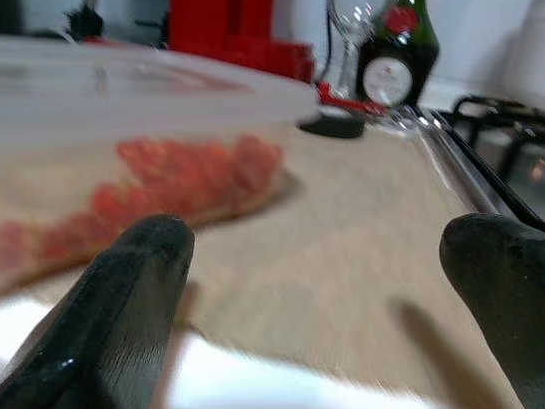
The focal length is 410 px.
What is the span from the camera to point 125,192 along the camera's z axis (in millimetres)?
140

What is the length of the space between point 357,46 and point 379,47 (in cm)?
2.6

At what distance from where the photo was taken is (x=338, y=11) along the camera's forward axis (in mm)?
474

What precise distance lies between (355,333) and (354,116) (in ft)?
0.937

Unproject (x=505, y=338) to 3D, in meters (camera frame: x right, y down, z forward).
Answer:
(0.046, 0.027, 0.079)

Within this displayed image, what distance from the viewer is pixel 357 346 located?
118mm

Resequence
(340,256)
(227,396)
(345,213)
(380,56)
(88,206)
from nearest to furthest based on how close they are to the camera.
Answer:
(227,396) < (88,206) < (340,256) < (345,213) < (380,56)

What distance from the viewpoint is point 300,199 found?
8.44 inches

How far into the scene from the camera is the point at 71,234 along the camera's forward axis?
12.8 centimetres

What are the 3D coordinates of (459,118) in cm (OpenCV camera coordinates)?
(20.9, -9.6, 44.0)

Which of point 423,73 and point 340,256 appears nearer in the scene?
point 340,256

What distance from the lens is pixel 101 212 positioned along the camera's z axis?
0.134 m

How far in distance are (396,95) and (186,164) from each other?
0.396 m

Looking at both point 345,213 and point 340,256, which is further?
point 345,213

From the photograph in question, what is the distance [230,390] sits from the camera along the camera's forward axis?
102 millimetres

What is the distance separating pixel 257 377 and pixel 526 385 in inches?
2.41

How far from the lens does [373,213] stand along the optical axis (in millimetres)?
211

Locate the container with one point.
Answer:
(118, 132)
